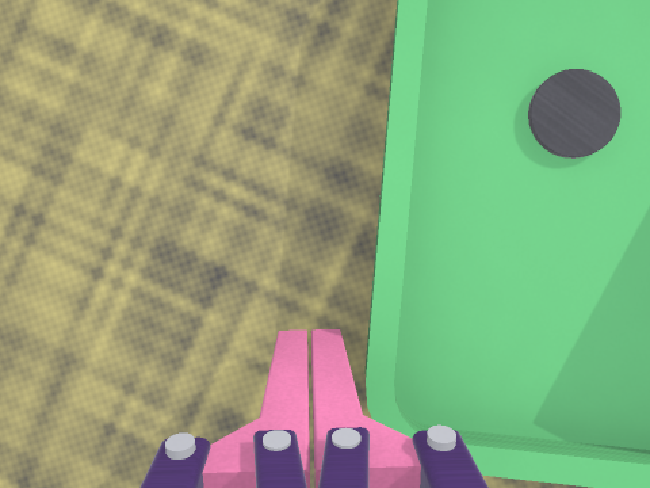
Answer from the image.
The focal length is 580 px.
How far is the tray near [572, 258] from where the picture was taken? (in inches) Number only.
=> 5.2
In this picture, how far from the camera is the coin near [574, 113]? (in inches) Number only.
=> 5.2
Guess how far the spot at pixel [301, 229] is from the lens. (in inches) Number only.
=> 5.5
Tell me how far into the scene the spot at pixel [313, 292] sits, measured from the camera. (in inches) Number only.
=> 5.5
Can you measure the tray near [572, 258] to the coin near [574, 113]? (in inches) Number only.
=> 1.3
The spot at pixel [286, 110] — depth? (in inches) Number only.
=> 5.5
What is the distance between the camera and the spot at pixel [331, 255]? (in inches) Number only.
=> 5.5
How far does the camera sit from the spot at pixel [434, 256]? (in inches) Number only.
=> 5.3
